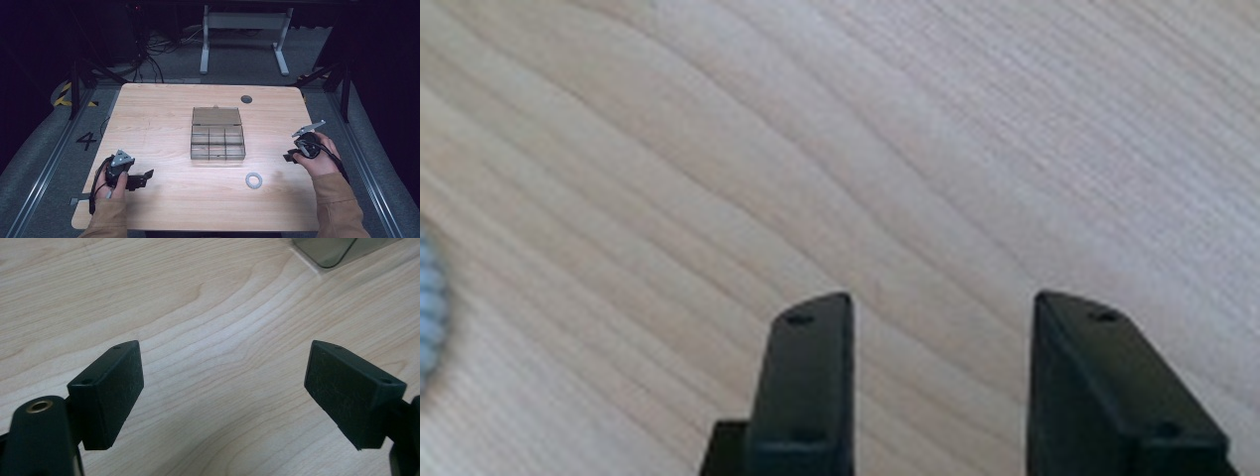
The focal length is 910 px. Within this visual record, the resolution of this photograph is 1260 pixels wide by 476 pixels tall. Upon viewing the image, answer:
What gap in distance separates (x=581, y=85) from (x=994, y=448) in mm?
109

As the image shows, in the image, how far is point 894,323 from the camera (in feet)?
0.566

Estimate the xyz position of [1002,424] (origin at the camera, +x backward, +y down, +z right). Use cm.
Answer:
(-16.7, 3.5, 3.1)

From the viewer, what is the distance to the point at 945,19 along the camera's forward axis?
18.8 cm

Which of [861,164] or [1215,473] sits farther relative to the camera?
[861,164]

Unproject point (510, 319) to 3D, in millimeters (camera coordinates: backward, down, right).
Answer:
(-175, 16, -63)

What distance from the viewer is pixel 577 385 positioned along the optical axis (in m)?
0.172

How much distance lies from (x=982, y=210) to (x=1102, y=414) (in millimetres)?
102

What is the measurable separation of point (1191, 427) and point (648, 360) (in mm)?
119

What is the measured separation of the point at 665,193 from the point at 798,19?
0.045 m

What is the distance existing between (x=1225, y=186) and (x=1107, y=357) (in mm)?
104

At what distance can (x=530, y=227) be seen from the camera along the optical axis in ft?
0.590

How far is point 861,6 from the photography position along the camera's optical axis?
189mm

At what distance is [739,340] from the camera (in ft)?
0.567

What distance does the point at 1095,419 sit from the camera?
3.15 inches

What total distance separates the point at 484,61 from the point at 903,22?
0.279ft

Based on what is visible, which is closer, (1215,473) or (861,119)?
(1215,473)

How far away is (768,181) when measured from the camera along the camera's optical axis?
0.180 m

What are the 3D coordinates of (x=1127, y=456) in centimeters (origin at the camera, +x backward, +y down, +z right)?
(-7.2, 1.8, 2.4)

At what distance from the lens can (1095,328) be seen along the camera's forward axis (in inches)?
3.72
